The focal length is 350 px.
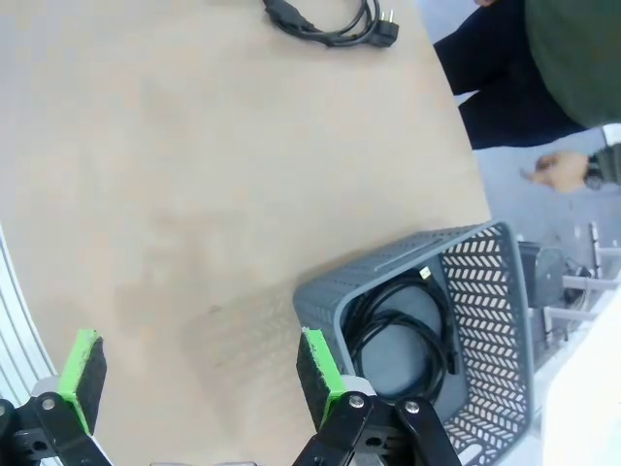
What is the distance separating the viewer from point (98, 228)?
0.301 m

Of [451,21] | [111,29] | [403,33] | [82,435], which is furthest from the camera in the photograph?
[451,21]

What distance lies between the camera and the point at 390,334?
41.2 cm

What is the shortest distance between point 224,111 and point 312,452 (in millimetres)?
339

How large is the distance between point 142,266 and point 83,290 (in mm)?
67

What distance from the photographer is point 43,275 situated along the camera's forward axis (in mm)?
278

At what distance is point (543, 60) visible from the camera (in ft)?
1.699

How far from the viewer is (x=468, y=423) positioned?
42.4 cm

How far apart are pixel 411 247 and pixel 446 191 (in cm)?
14.3

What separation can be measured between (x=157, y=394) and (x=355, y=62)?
0.444m

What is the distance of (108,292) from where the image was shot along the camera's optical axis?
0.996 ft

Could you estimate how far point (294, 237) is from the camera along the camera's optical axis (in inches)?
14.64

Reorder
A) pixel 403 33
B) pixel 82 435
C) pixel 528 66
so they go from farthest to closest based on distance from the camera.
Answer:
1. pixel 528 66
2. pixel 403 33
3. pixel 82 435

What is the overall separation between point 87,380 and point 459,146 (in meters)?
0.497

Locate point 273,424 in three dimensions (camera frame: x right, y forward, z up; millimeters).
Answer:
(-42, 362, -209)

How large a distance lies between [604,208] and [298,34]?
3130 millimetres

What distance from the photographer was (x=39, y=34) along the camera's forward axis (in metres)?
0.262

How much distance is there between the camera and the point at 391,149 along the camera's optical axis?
41.6cm

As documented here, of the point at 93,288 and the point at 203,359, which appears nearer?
the point at 93,288

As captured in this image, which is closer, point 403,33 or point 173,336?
point 173,336

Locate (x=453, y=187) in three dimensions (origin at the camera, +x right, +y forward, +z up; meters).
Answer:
(0.196, 0.453, 0.072)

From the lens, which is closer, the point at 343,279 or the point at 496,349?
the point at 343,279

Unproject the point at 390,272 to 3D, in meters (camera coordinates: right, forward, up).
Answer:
(0.066, 0.286, -0.026)
